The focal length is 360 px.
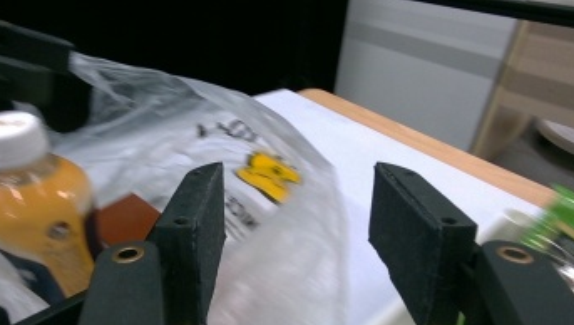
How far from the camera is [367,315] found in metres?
0.282

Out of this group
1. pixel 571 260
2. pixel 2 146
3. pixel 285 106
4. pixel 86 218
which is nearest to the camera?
pixel 2 146

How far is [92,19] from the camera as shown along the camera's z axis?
111.2 centimetres

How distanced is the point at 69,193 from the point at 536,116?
1.485 m

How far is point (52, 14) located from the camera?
1035 mm

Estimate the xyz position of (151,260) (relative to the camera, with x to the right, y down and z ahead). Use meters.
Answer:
(-0.024, 0.018, 0.063)

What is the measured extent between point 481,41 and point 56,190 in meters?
1.444

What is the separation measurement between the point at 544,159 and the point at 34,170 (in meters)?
1.910

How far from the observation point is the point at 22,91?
0.203m

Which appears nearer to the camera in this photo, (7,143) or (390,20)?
(7,143)

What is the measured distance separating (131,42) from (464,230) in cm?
135.4

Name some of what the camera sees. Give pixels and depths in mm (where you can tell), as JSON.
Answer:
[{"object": "bag film", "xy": [191, 124]}, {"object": "bottle", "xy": [24, 193], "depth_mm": 177}]

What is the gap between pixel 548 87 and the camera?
1241 millimetres

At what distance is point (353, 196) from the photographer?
40.6cm

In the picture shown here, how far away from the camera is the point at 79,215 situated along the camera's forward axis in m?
0.197

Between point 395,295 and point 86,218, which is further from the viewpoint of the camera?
point 395,295

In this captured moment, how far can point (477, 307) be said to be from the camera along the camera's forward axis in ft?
0.223

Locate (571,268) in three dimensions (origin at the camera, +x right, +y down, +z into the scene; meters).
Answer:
(0.175, 0.065, 0.230)
